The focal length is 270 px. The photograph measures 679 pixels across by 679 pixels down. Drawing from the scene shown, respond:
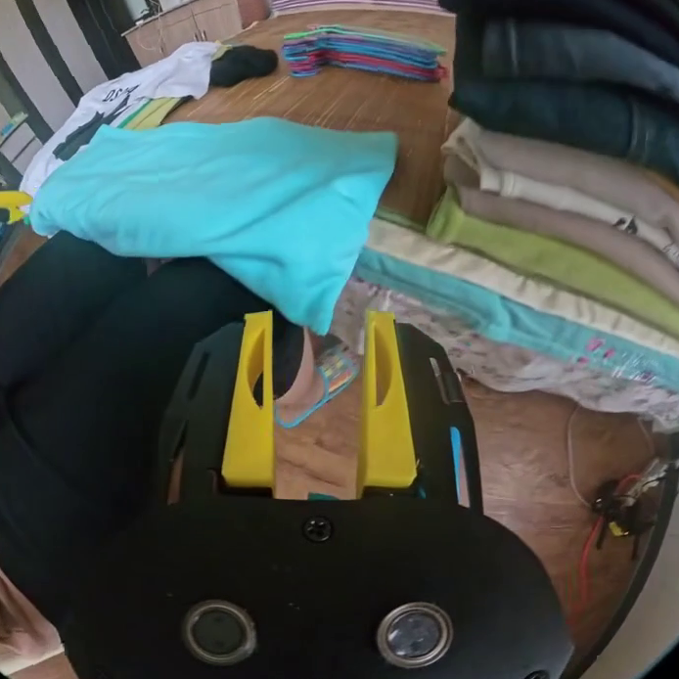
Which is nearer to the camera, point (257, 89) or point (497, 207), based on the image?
point (497, 207)

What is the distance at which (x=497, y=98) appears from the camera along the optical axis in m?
0.110

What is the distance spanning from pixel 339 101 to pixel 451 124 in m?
0.221

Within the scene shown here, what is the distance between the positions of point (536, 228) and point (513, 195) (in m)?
0.043

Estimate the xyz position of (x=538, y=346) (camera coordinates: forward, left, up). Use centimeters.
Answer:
(32.1, -27.3, -1.5)

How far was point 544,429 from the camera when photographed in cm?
76.7

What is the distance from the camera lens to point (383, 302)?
37.9 centimetres

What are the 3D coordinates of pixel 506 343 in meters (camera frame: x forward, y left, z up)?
(0.358, -0.242, -0.010)

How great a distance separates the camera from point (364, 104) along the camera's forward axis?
15.60 inches

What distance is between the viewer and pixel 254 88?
1.505ft

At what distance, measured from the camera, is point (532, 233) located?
228 mm

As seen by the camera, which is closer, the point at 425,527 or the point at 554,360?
the point at 425,527

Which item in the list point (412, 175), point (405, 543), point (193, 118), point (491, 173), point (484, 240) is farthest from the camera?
point (193, 118)

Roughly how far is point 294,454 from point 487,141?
863 mm

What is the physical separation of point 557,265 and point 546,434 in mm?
807

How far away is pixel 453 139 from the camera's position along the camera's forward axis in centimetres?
27.6

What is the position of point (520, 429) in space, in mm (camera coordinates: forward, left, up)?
(777, -603, -304)

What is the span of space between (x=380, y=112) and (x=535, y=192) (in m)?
0.348

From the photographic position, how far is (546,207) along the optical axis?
20.3cm

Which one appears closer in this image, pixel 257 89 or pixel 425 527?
pixel 425 527

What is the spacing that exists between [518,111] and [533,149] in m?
0.072

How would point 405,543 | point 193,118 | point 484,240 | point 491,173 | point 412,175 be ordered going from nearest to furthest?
point 405,543
point 491,173
point 484,240
point 412,175
point 193,118

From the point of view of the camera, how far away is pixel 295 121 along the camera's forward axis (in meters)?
0.378
